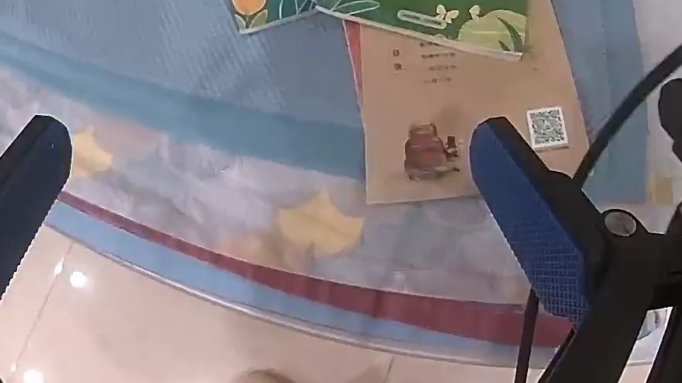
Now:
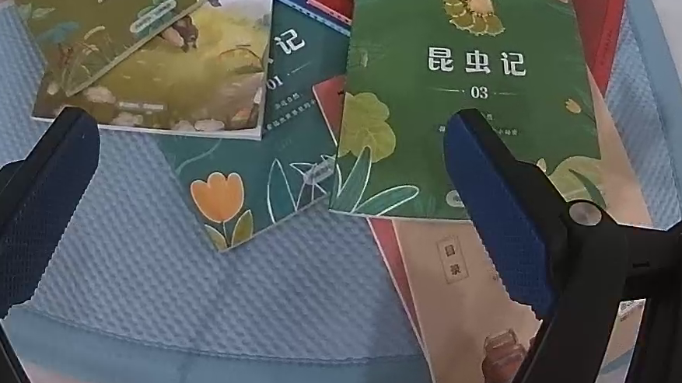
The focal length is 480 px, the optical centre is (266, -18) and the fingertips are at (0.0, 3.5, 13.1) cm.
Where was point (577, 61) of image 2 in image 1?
out of view
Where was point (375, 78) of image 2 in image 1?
out of view
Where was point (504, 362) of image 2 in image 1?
[423, 148]
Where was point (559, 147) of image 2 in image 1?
[493, 2]
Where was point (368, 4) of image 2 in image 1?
out of view
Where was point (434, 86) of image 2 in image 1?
out of view
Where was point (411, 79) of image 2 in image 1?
out of view
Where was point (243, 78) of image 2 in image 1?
out of view
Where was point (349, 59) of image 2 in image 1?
out of view
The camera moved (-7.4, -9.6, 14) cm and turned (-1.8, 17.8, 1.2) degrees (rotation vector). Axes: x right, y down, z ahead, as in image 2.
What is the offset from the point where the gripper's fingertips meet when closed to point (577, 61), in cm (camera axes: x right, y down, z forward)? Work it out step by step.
In image 1: out of view, so can't triangulate
Estimated depth ~ 26.6 cm
Right of the camera ~ 20.5 cm
Down from the camera ~ 5.3 cm
From the fingertips = (right, down, depth) - fingertips = (20.5, 5.3, 26.6) - (0.0, 3.5, 13.1) = (20.5, 1.8, 13.5) cm
Between the fingers? no
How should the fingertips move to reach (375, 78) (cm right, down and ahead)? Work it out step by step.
In image 1: out of view, so can't triangulate
Estimated depth ~ 27.8 cm
Right of the camera ~ 6.5 cm
Down from the camera ~ 5.7 cm
From the fingertips = (right, down, depth) - fingertips = (6.5, 5.7, 27.8) - (0.0, 3.5, 13.1) = (6.5, 2.2, 14.7) cm
Between the fingers? no
